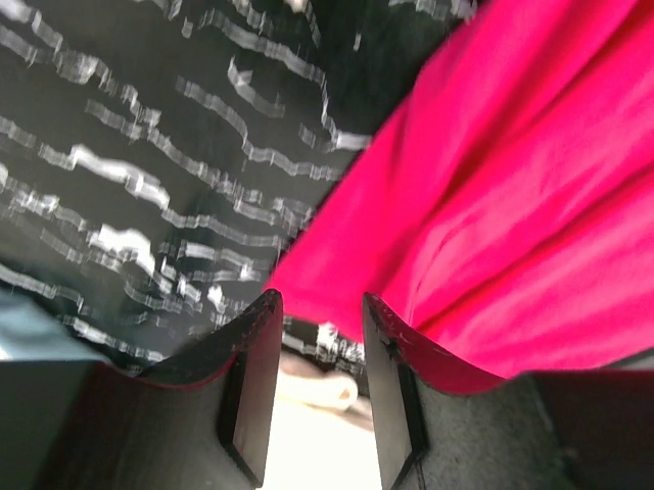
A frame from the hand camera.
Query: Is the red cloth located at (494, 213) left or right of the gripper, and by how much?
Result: 7.1 cm right
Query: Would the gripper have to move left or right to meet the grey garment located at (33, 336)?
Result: left
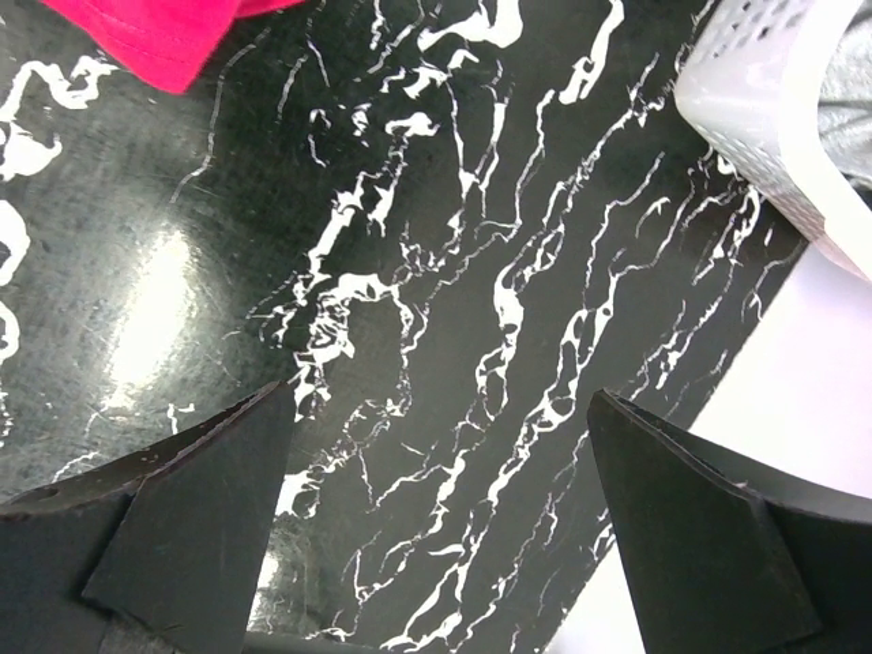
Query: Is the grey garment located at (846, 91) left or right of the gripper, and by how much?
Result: 19.3 cm right
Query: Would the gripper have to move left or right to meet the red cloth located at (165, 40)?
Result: left
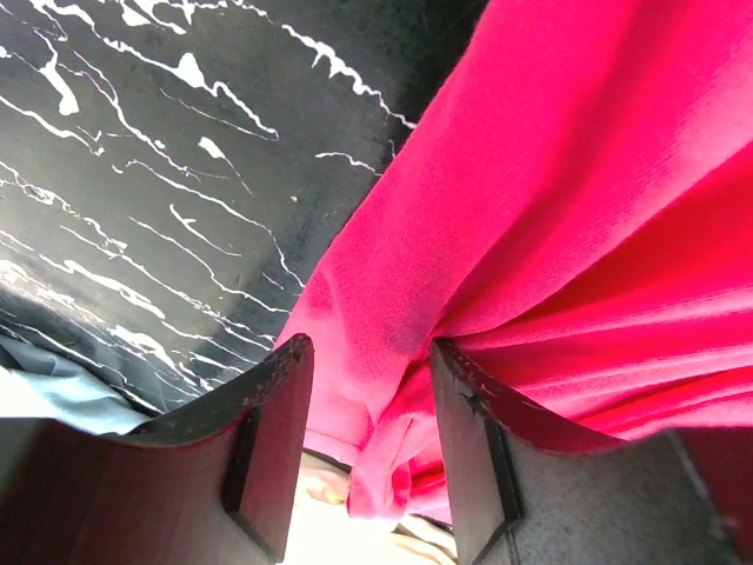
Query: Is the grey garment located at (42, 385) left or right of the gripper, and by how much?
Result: 24.0 cm left
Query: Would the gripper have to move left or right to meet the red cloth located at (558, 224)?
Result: right
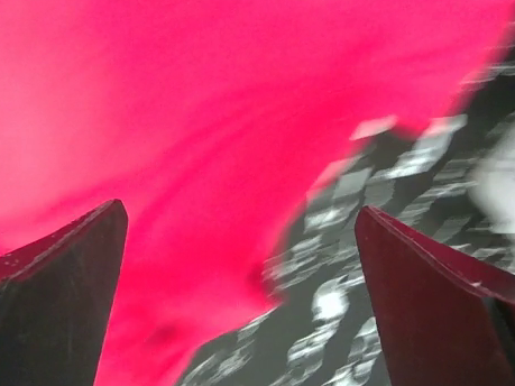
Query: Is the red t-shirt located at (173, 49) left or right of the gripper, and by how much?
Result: 3.3 cm left
